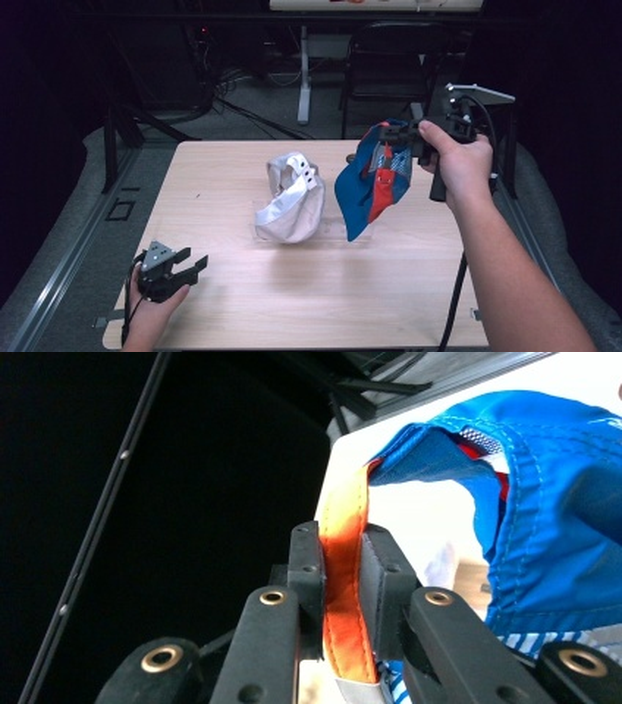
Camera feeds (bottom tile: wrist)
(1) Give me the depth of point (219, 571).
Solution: ~4.4 feet.
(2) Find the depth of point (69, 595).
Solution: ~3.3 feet.
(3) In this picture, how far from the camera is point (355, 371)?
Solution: ~5.5 feet.
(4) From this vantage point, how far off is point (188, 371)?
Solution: ~4.1 feet.
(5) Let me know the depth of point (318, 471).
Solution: ~5.6 feet.
